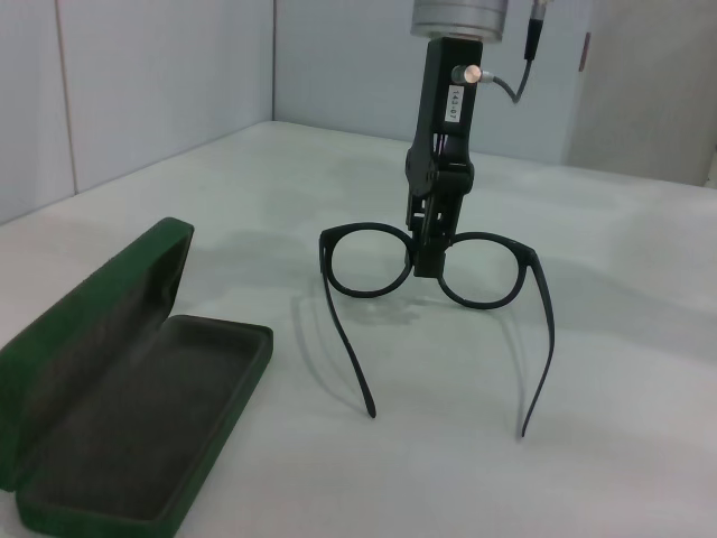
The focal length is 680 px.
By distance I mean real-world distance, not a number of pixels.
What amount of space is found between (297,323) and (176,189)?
27.5 centimetres

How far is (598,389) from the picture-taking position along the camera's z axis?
1.308 feet

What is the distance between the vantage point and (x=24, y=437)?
26.8 centimetres

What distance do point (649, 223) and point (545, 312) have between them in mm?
251

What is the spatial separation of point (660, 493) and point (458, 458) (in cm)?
9.4

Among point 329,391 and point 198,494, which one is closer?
point 198,494

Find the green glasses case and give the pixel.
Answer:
[113, 392]

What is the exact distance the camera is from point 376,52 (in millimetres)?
867

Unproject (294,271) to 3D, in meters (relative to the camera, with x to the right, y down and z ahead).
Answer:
(-0.043, 0.000, 0.513)

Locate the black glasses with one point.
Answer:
(484, 269)

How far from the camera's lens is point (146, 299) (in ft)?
1.17

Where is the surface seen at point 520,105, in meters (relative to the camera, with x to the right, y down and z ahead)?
(0.203, -0.200, 0.826)

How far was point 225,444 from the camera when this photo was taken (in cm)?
33.2

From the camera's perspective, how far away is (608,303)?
50.1 centimetres

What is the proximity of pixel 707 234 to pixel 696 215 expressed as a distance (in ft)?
0.18

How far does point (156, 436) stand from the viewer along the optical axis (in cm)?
32.0

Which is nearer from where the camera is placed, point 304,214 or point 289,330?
point 289,330

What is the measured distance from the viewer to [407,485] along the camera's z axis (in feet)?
1.03

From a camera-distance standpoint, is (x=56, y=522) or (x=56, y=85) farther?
(x=56, y=85)
